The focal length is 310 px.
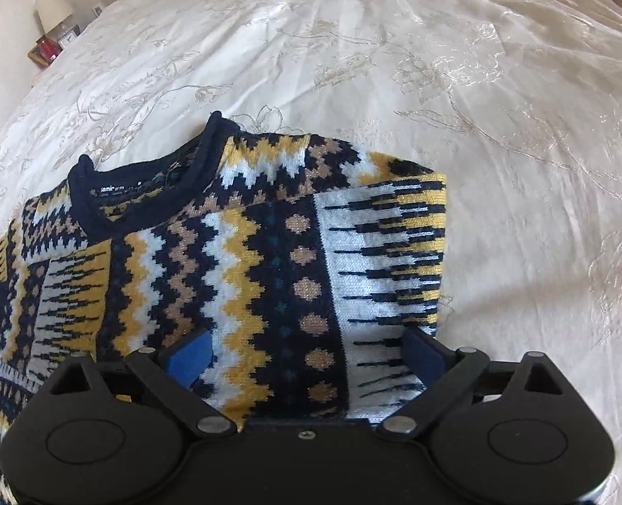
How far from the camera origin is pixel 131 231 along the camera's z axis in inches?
7.53

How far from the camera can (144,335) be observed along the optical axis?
0.494ft

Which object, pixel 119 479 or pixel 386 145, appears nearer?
pixel 119 479

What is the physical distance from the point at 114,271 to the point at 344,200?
0.151 m

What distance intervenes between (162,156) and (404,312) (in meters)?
0.211

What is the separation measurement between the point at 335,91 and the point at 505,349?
20.0cm

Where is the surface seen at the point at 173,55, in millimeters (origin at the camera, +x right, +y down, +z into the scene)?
(-181, -263, 326)

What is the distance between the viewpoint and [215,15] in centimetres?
37.9

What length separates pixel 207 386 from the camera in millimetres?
131

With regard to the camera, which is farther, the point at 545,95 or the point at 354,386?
the point at 545,95

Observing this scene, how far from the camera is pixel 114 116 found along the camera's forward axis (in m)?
0.278

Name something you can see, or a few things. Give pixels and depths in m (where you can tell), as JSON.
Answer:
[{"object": "sweater", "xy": [242, 258], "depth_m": 0.160}, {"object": "lamp", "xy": [54, 11]}, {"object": "floral bedspread", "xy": [515, 110], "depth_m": 0.159}]

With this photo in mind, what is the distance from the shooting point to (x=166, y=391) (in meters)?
0.065

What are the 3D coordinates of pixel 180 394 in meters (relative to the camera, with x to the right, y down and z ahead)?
(-0.031, 0.034, 0.065)

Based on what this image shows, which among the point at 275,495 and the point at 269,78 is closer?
the point at 275,495

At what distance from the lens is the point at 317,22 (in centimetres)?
28.2

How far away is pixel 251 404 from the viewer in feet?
0.409

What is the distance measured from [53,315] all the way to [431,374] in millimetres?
243
